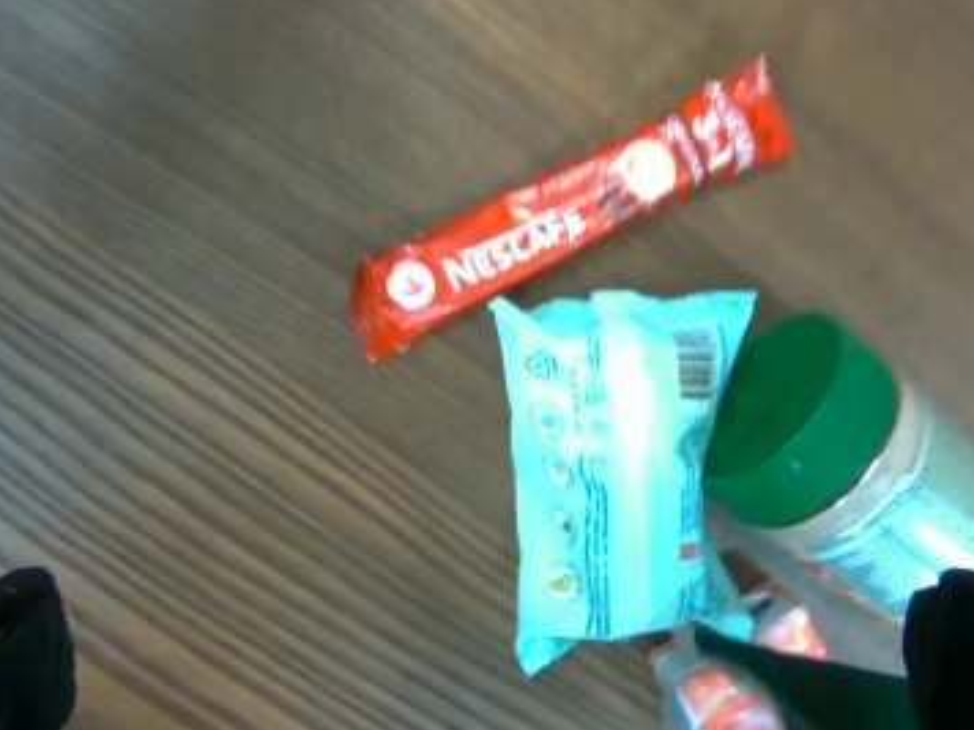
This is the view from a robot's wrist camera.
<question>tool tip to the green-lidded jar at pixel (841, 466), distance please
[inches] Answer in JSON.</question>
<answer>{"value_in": 7.1}</answer>
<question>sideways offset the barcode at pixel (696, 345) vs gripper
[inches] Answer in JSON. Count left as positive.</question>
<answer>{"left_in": -2.4}</answer>
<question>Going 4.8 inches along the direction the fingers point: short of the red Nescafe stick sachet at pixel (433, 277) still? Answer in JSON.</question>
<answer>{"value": true}</answer>
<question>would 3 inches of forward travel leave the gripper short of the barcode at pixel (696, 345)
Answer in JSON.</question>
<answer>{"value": true}</answer>
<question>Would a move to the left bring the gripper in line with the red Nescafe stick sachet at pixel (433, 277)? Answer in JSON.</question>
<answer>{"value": true}</answer>
